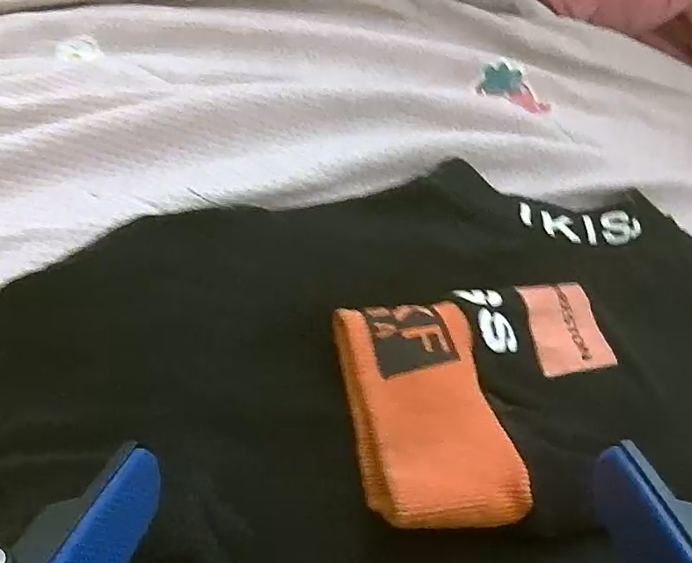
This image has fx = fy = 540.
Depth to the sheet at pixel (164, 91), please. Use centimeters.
28.7 centimetres.
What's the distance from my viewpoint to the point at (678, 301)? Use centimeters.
26.2 centimetres.
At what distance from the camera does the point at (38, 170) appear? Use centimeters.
23.4 centimetres.
